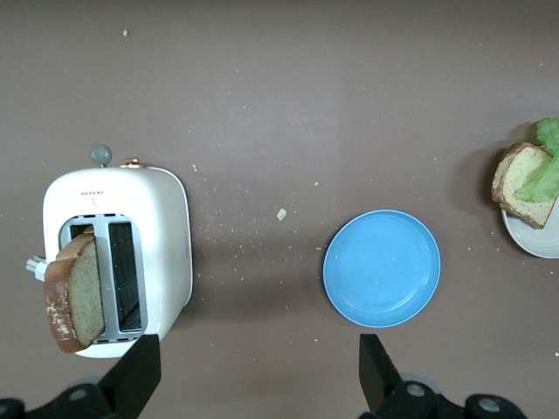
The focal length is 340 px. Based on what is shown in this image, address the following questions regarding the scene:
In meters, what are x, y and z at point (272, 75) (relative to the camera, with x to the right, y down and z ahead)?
(-0.015, -0.215, 0.526)

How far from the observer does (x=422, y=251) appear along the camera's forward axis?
1.854 ft

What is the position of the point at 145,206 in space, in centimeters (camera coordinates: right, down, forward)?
(-15.3, -0.8, 37.7)

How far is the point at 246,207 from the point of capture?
1.787 feet

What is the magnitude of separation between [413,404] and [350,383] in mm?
558

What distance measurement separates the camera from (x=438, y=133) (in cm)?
55.8

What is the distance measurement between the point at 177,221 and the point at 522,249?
1.917ft

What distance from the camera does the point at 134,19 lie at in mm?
501

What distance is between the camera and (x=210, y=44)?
1.686 ft

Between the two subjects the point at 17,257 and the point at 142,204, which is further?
the point at 17,257

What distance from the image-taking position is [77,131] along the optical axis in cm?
51.1

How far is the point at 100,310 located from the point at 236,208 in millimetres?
240

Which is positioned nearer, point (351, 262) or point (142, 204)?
point (142, 204)

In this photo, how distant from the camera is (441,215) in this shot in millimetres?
573

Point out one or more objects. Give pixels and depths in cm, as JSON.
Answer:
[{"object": "slice", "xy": [74, 292], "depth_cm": 32.4}, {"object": "toaster", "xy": [162, 236], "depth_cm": 39.2}]

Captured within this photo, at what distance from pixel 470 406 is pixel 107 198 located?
0.38 metres

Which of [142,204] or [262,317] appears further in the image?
[262,317]

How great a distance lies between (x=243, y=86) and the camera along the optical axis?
52.5 cm
